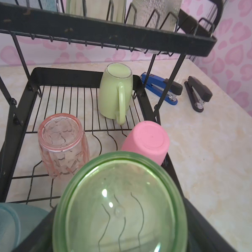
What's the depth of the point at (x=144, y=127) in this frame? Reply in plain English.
The range from the camera to the point at (x=144, y=127) is 22.2 cm.
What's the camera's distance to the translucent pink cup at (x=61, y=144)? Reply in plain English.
From the viewpoint of this photo, the translucent pink cup at (x=61, y=144) is 19.7 cm away.
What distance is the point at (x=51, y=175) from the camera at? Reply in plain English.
Looking through the camera, the point at (x=51, y=175) is about 24.4 cm away.
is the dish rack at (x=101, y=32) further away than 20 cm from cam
Nope
